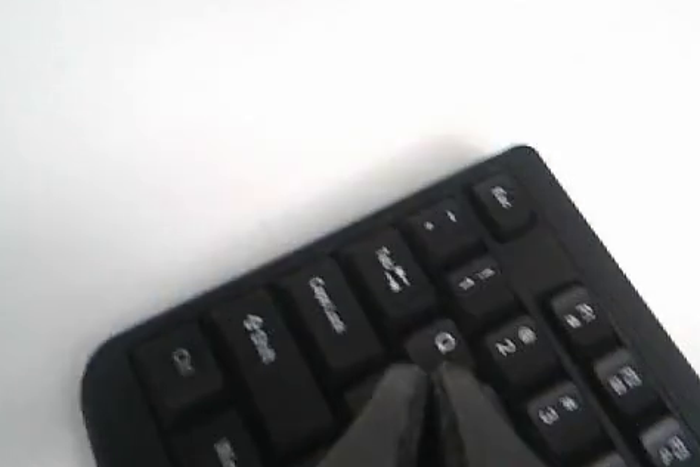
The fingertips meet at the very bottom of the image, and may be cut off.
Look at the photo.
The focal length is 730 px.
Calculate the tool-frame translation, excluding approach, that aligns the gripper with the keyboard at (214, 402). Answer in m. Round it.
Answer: It's 0.05m to the left and 0.02m down in the gripper's frame.
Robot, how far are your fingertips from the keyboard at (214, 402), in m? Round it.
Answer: Close to 0.08m.
